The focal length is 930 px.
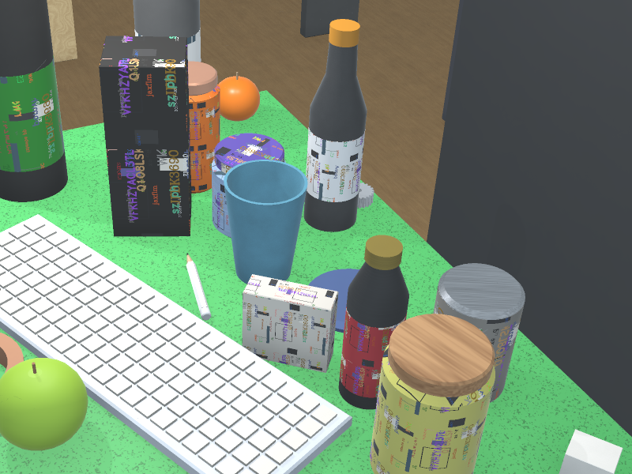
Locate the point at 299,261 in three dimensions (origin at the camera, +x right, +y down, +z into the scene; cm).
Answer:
(-1.7, 2.6, 98.8)

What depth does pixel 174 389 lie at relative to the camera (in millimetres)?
805

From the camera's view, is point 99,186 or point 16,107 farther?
point 99,186

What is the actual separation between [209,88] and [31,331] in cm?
32.6

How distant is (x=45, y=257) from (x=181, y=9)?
1.048 feet

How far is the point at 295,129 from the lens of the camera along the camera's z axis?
3.998 ft

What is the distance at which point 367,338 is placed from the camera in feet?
2.536

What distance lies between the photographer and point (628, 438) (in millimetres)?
810

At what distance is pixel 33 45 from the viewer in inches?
37.63

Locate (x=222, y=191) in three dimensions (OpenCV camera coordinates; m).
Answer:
(-0.098, -0.048, 0.979)

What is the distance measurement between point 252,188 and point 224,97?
10.96 inches

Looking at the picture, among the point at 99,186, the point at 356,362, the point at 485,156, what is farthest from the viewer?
the point at 485,156

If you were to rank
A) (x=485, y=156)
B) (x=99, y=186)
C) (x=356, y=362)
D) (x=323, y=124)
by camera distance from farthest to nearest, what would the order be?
(x=485, y=156) → (x=99, y=186) → (x=323, y=124) → (x=356, y=362)

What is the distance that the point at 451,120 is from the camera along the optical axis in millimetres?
1512

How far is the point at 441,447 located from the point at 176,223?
16.80 inches

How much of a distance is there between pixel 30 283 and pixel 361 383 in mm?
344

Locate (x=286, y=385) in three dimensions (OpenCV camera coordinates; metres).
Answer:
(-0.026, 0.130, 0.816)

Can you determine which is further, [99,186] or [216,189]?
[99,186]

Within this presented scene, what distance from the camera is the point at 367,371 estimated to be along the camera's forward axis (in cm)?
79.4

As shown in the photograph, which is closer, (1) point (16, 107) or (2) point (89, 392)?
(2) point (89, 392)

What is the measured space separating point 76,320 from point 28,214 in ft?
0.689

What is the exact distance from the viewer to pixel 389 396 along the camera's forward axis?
695 millimetres

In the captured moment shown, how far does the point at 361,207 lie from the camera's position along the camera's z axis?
1.079 meters
